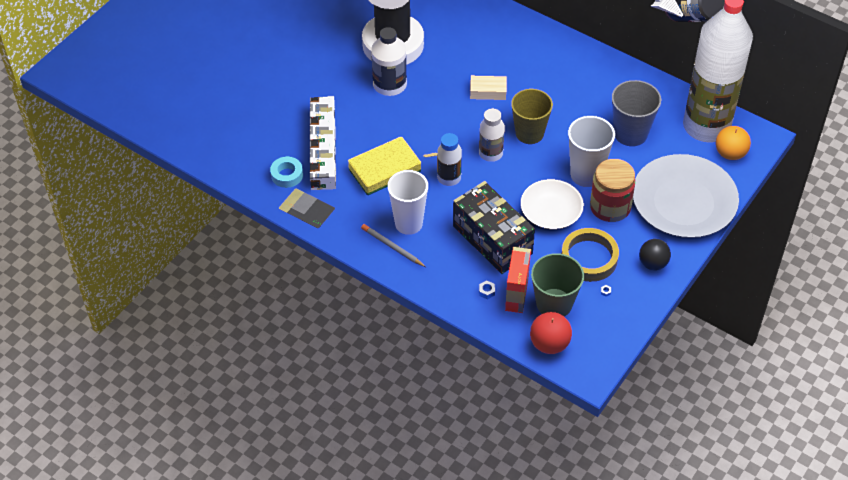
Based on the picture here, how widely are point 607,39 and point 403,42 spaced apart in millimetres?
518

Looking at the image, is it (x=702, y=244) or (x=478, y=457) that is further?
(x=478, y=457)

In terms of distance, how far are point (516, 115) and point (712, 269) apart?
911 mm

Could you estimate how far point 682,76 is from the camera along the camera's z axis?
2985mm

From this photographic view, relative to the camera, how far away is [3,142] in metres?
3.867

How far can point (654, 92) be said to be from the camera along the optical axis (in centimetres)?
266.1

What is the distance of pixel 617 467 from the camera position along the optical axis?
3.287 m

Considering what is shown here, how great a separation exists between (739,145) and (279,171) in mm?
821

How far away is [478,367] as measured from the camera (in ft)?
11.303

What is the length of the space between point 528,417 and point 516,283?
3.300 feet

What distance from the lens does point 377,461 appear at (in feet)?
10.827

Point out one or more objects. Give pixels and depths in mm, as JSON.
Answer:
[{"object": "cup", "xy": [556, 283], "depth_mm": 2499}]

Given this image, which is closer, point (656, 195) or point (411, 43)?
point (656, 195)

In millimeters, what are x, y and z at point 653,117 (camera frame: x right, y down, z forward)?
(408, -218, 2641)

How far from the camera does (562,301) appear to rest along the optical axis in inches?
95.29

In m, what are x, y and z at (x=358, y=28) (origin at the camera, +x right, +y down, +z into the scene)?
(-0.127, -0.411, 2.886)

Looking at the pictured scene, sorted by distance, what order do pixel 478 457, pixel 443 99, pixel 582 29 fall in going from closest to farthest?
pixel 443 99, pixel 582 29, pixel 478 457

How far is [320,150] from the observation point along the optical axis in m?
2.652
